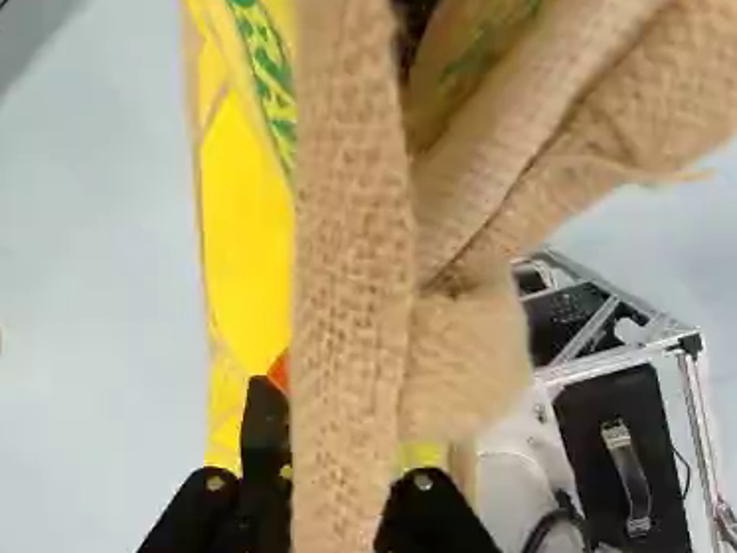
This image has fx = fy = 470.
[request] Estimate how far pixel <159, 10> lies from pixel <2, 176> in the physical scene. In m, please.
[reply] roughly 0.575 m
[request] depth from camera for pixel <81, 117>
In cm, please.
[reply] Pixel <81, 117> sits about 105.0 cm away.
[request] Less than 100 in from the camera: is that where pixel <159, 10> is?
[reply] Yep
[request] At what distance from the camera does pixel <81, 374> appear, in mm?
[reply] About 1241 mm.
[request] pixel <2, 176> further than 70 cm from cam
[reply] Yep
